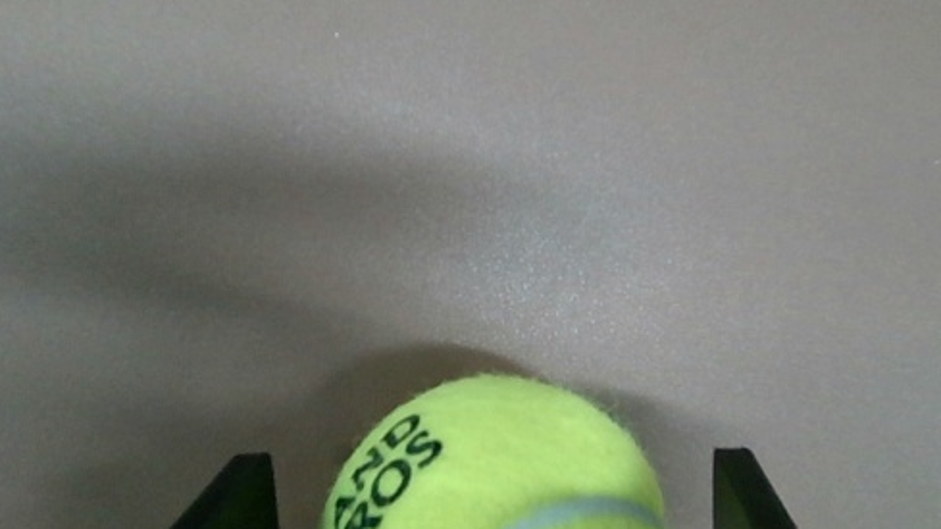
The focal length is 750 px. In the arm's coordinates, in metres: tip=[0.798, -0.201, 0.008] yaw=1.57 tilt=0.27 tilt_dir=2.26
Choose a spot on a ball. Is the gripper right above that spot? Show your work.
Ball: at (495, 522)
Where the gripper would land: (496, 475)
Gap right in the picture ≈ -0.007 m
Gap up in the picture ≈ 0.006 m, after correcting for the viewing angle (in raw pixels, the point is below the landing spot)
Picture right, in the arm's axes = (cos(yaw), sin(yaw)) = (cos(1.57), sin(1.57)) = (0.001, 1.000)
Picture up, in the arm's axes = (-sin(yaw), cos(yaw)) = (-1.000, 0.001)
Move = gap right × picture right + gap up × picture up = -0.007 × (0.001, 1.000) + 0.006 × (-1.000, 0.001) = (-0.006, -0.007) m
Goal = tip + move = (0.798, -0.201) + (-0.006, -0.007) = (0.792, -0.208) m
Length of the move = √((-0.006)² + (-0.007)²) = 0.009 m
Lined up (within 0.02 m)? 0.009 < 0.02, so yes
